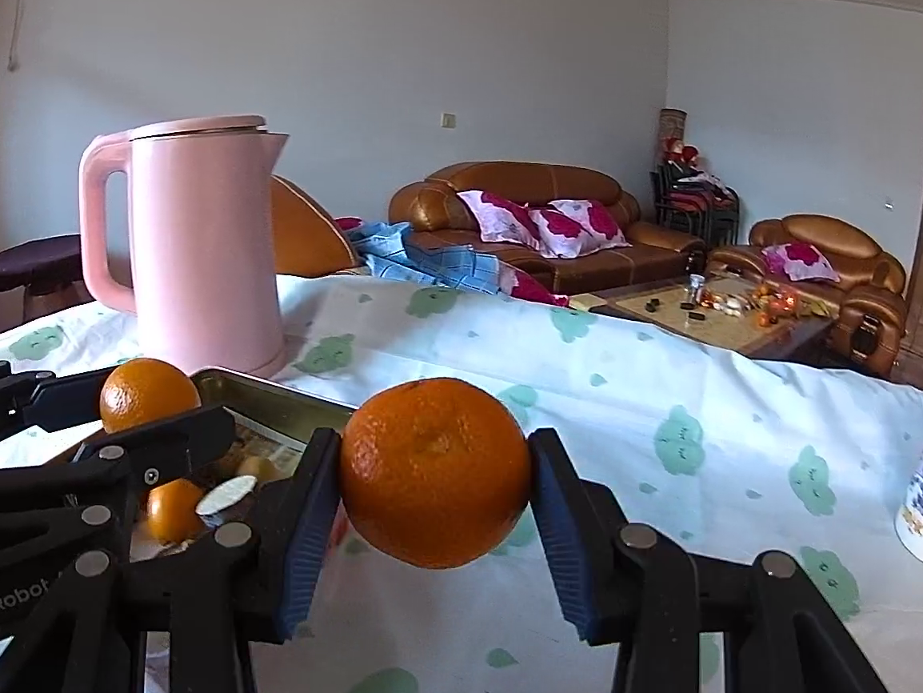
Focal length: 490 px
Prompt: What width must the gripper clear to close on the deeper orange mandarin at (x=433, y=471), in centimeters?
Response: 4.3 centimeters.

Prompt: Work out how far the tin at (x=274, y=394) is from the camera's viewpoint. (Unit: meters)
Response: 0.321 meters.

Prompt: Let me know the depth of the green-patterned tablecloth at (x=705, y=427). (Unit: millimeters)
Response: 342 millimeters.

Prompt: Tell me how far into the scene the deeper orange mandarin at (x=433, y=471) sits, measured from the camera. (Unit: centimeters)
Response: 9.8 centimeters.

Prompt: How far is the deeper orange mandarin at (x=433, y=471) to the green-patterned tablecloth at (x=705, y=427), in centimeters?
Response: 33.2 centimeters.

